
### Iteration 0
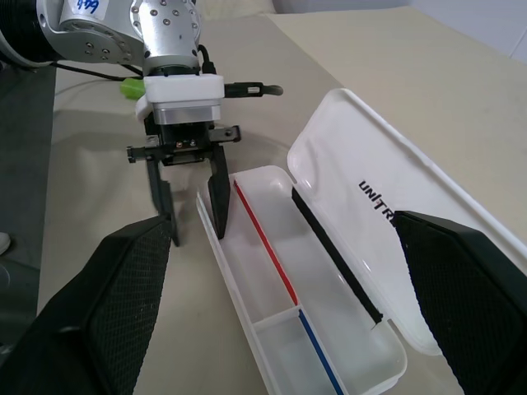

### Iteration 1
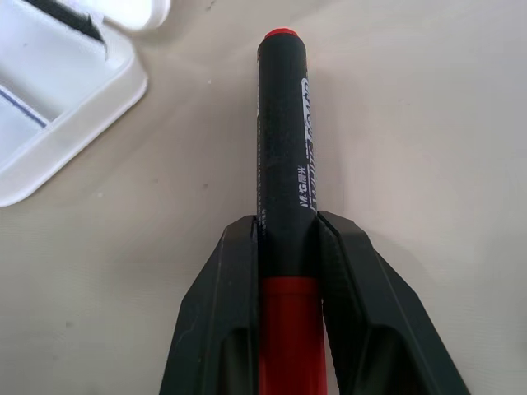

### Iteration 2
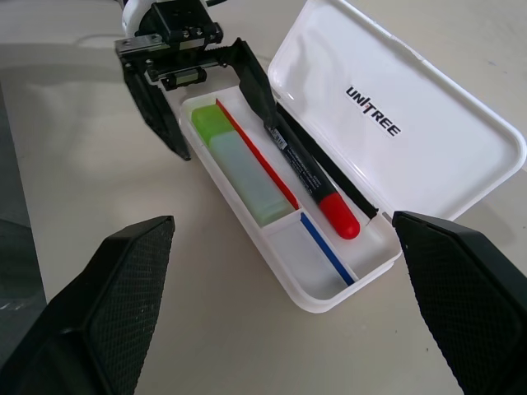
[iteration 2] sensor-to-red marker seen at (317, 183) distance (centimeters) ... 23.9
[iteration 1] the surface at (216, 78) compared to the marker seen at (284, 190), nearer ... marker seen at (284, 190)
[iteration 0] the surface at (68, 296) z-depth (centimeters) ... 5.9
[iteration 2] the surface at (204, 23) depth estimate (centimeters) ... 22.0
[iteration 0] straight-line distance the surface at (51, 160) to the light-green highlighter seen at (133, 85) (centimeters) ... 14.0
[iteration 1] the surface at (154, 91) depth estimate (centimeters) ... 14.0
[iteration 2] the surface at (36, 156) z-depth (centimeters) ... 25.3
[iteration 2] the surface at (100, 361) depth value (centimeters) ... 5.7
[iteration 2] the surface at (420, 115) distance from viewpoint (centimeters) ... 20.9
